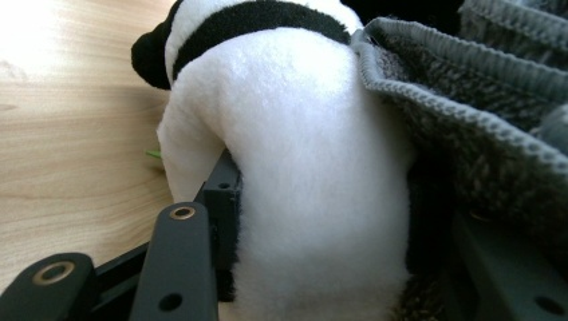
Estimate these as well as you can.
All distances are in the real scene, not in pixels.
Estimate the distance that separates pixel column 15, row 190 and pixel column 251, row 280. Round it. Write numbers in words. fifteen centimetres
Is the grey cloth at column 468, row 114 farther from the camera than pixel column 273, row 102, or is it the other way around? pixel column 273, row 102
